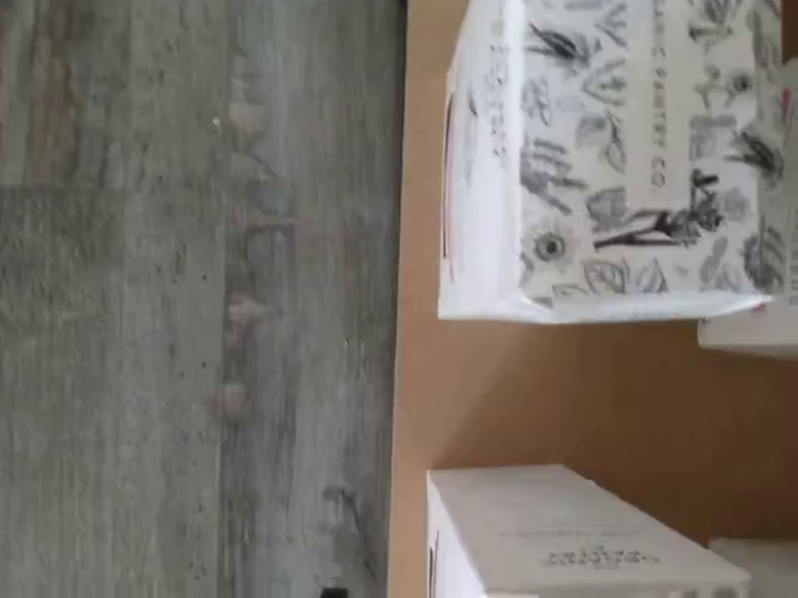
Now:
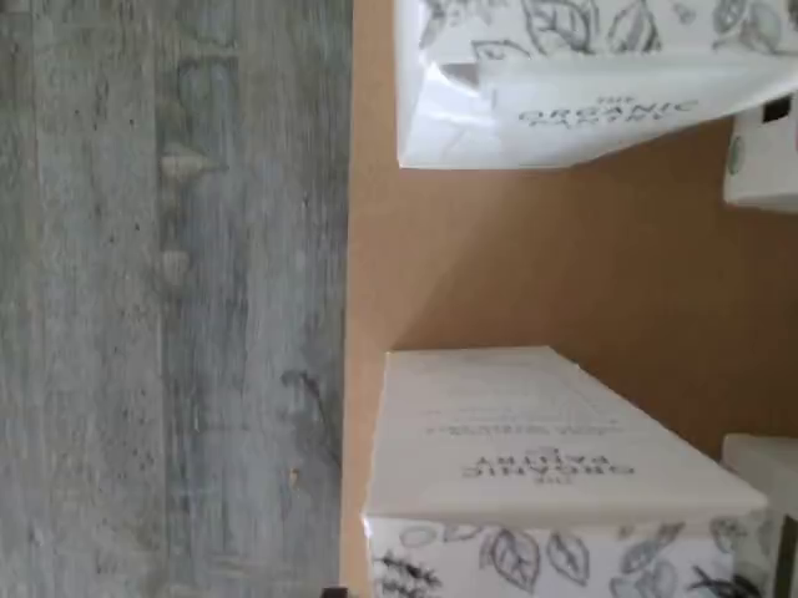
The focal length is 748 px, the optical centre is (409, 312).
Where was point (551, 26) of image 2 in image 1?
[601, 277]
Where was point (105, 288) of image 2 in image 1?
[173, 416]
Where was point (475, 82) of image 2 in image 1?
[550, 306]
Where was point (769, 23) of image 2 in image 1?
[733, 275]
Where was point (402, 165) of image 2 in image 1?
[440, 316]
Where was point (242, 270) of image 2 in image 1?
[292, 400]
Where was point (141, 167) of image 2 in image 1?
[210, 313]
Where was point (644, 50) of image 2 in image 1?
[657, 292]
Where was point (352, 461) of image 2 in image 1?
[397, 568]
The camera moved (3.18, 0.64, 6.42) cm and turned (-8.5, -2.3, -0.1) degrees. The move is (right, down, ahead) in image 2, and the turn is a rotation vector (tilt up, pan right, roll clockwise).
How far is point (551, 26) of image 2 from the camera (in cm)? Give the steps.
Match in image 1: (601, 277)
Lens distortion: small
Without the rotation = (601, 277) rotated by (8.5, 2.3, 0.1) degrees = (637, 163)
Parallax in y = 163 − 26 = 137 px
Pixels from centre = 163 − 312 = -149 px
Depth = (focal length × move down − pixels from centre × move ahead) / parallax = (748 × 0.64 − (-149) × 6.42) / 137 = (478.72 − (-956.58)) / 137 = 1435.3 / 137 = 10.5 cm
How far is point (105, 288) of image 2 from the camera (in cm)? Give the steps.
Match in image 1: (173, 416)
Lens distortion: small
Without the rotation = (173, 416) rotated by (8.5, 2.3, 0.1) degrees = (208, 303)
Parallax in x = 208 − 105 = 103 px
Pixels from centre = 208 − 409 = -201 px
Depth = (focal length × move right − pixels from centre × move ahead) / parallax = (748 × 3.18 − (-201) × 6.42) / 103 = (2378.64 − (-1290.42)) / 103 = 3669.06 / 103 = 35.6 cm
